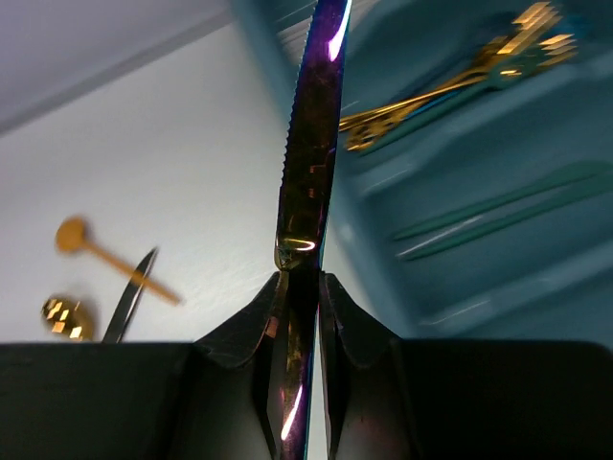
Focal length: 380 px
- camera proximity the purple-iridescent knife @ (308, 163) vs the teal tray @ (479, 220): the purple-iridescent knife
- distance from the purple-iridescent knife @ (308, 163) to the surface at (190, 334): 11 inches
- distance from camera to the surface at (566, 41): 12 inches
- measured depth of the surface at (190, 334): 14 inches
